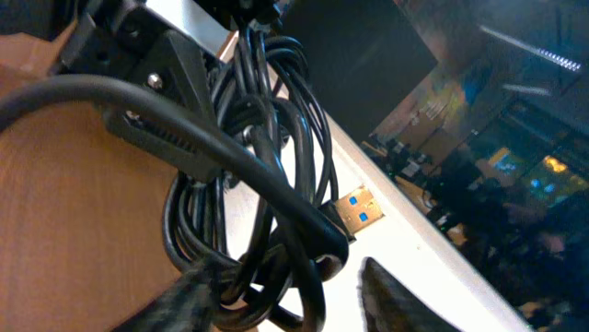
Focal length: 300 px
Tell me the distance from the viewpoint to the surface at (388,235).
1.6 feet
Estimate depth: the surface at (536,115).
9.2 feet
Which one's further back, the surface at (473,129) or the surface at (146,74)?
the surface at (473,129)
Along the viewing direction, how far away is the surface at (539,17)?
9.4 feet
I'd like the distance from the camera to the surface at (51,290).
1.4 feet
Find the depth of the surface at (526,283).
8.3 feet
The surface at (536,115) is how far from the surface at (526,283)?
5.1 feet
Compute the norm of the vector from the surface at (388,235) to the surface at (146,74).
1.4 feet
